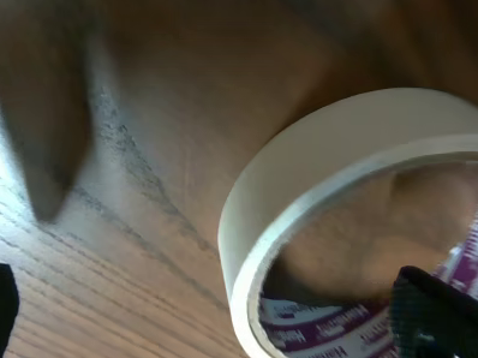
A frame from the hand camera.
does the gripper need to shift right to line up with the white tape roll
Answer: yes
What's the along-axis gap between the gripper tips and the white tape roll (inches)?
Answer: 0.3
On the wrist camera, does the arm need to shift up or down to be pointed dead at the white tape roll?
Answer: up
